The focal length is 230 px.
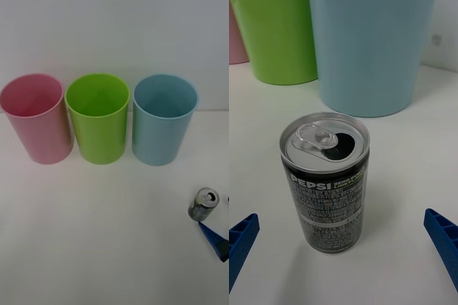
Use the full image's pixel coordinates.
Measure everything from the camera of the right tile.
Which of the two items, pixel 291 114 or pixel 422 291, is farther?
pixel 291 114

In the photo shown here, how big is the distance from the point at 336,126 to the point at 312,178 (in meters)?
0.038

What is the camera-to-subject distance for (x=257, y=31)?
1.083ft

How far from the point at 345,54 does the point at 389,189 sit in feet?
0.537

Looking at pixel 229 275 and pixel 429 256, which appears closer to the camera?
pixel 229 275

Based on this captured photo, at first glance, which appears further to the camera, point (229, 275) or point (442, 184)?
point (442, 184)

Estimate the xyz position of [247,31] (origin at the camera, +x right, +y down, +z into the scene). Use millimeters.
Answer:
(-147, -185, 339)

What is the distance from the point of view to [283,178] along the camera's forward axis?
0.238m

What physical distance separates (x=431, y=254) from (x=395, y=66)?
209 millimetres

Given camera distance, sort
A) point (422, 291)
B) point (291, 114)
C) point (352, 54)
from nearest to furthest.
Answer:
point (422, 291) → point (352, 54) → point (291, 114)

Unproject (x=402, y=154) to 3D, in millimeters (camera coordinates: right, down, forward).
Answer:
(69, 2, 264)

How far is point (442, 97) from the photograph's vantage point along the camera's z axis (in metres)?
0.358

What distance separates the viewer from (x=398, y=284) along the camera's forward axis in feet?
0.541

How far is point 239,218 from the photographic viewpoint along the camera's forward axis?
20.4 cm

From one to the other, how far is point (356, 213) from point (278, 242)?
0.080 m

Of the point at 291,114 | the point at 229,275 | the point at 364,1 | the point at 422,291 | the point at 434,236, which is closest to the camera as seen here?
the point at 229,275

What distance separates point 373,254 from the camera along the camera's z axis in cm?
18.0

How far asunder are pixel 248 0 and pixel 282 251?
1.057ft

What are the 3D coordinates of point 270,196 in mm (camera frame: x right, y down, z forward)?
(-73, 44, 222)

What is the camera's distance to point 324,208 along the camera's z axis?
0.134 meters

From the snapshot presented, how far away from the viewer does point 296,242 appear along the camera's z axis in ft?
0.615

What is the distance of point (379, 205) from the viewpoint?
0.215m

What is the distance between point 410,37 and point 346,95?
0.101 metres
